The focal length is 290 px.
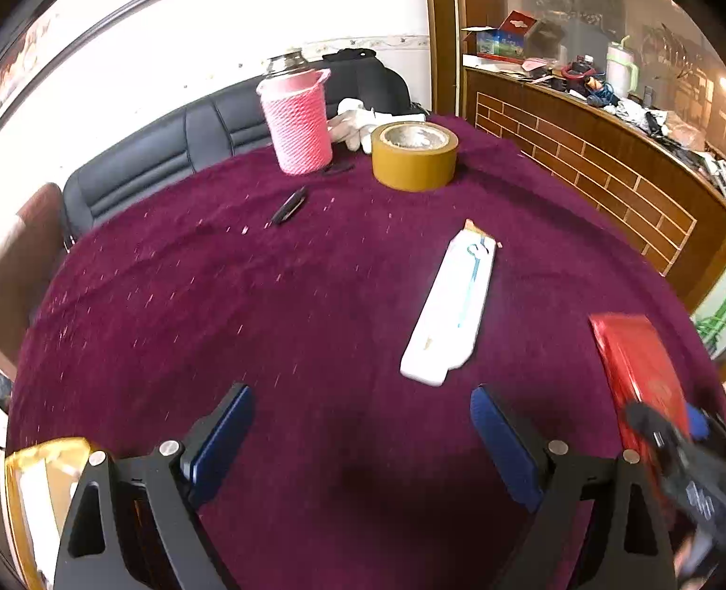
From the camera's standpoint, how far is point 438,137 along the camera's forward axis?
1.038ft

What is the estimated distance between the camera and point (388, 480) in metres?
0.136

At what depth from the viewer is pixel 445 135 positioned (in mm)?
310

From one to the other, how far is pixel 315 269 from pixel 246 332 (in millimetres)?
80

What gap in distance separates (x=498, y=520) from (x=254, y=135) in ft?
4.541

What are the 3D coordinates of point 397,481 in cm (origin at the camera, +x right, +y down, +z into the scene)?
(1.9, 10.3, 13.6)

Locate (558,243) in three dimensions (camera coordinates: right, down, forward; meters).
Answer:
(0.199, -0.054, 0.243)

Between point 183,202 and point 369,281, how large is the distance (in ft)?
1.143

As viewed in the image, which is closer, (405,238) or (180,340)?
(180,340)

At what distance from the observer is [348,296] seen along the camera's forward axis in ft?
0.737

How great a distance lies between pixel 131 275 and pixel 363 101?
4.199 ft

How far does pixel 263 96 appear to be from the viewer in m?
0.290

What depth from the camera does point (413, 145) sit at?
341mm

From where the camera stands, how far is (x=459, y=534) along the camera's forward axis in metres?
0.110

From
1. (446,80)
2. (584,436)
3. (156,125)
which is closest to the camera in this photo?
(584,436)

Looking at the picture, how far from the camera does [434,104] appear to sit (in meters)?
1.282

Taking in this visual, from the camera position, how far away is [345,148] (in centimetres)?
41.9

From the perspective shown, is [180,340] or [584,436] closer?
[584,436]

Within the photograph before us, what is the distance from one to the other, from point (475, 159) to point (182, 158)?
48.58 inches

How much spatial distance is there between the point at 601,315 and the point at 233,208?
414 millimetres

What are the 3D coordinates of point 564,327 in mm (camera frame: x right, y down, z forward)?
(156, 24, 185)

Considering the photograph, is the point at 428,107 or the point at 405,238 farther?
the point at 428,107

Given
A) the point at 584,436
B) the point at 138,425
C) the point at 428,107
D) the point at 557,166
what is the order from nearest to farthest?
the point at 584,436 < the point at 138,425 < the point at 557,166 < the point at 428,107
